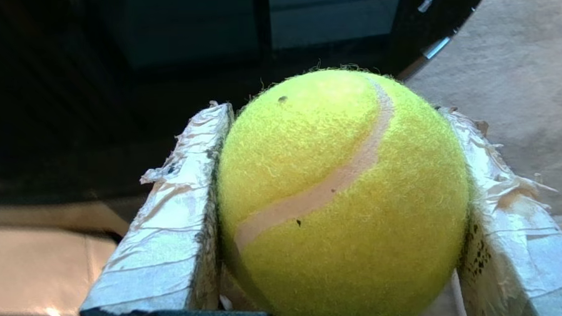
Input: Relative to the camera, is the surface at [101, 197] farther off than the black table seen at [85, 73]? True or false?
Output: False
